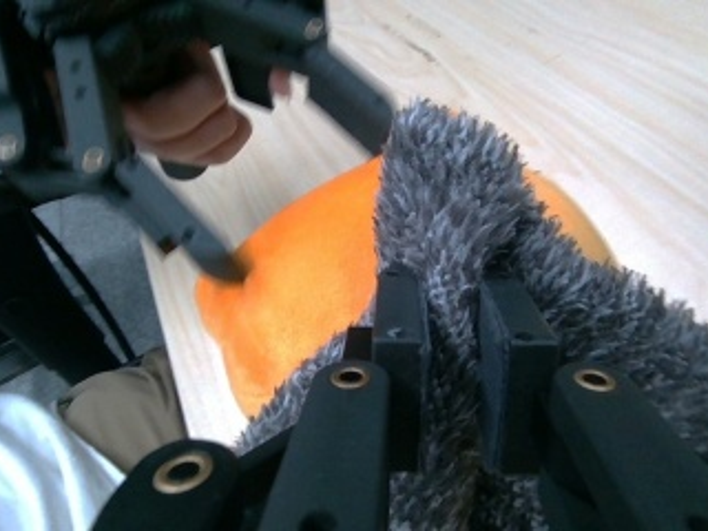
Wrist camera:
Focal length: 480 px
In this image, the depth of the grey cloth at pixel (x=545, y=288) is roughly 91mm.
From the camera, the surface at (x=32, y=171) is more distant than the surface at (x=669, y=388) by 59mm.
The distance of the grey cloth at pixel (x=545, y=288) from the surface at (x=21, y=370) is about 1499mm.
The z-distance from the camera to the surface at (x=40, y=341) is 499mm.
